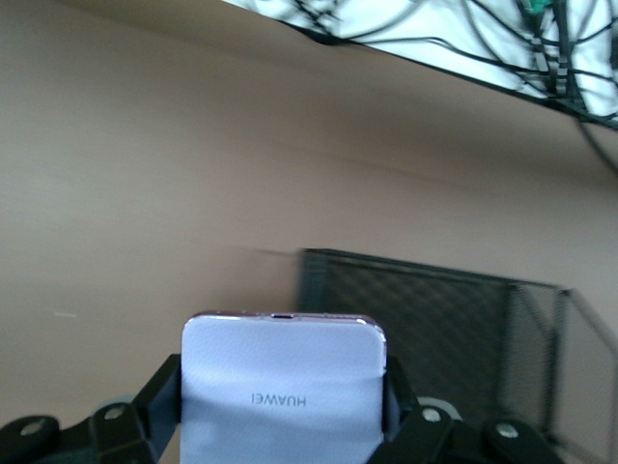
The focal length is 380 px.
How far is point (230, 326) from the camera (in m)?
0.136
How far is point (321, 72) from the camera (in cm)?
37.0
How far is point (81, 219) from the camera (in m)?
0.310
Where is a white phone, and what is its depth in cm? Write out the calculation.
Position in the image: (284, 387)
Edges: (182, 388), (382, 388)
Size in pixels = 382 - 182 = 200 px
Real size ≈ 7.3 cm
Distance = focal length × real size / size in pixels = 380 × 7.3 / 200 = 13.9 cm
